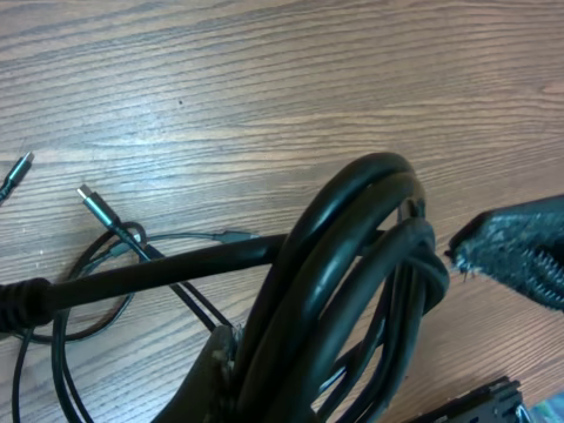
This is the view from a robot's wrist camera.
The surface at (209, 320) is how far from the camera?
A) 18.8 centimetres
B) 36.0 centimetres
B)
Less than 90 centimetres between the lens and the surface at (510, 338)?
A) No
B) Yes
B)
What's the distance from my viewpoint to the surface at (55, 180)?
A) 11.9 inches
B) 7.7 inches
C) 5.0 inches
A)
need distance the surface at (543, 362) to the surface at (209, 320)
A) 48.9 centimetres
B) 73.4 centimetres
A)
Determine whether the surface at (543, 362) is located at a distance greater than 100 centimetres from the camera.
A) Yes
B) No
B)
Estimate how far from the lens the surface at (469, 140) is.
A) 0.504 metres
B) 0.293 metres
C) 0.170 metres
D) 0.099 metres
A)
